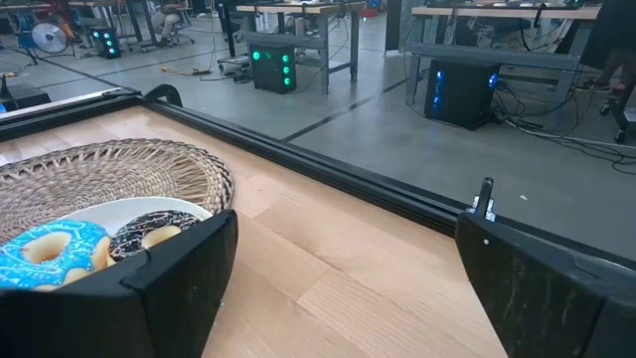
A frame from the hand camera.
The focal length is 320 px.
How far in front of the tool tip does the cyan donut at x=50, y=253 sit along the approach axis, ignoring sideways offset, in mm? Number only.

132

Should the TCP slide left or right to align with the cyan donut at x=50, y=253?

left

